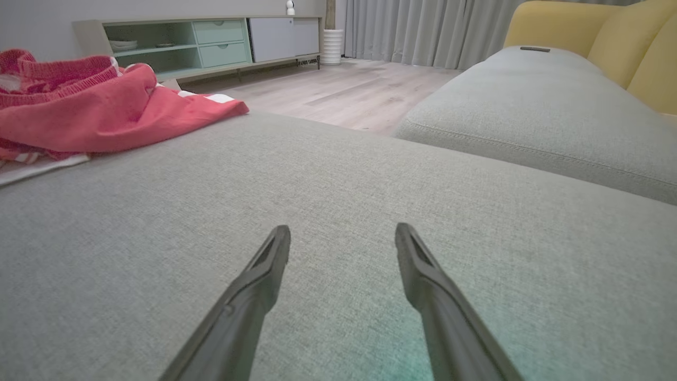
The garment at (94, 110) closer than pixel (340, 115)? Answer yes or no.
yes
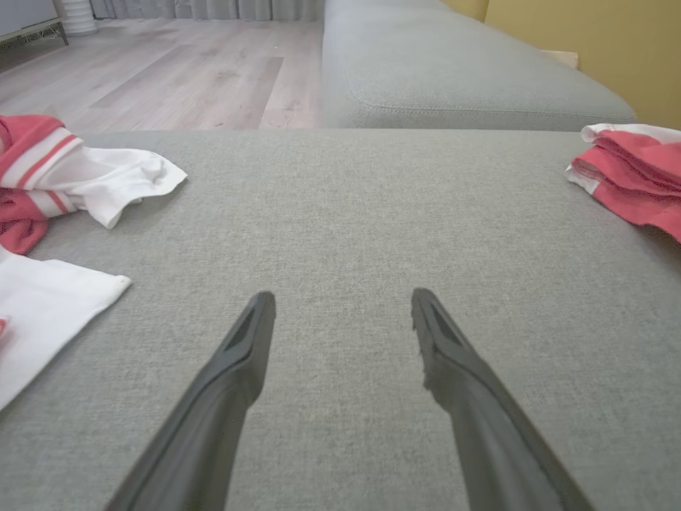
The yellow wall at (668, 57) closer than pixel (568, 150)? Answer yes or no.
no
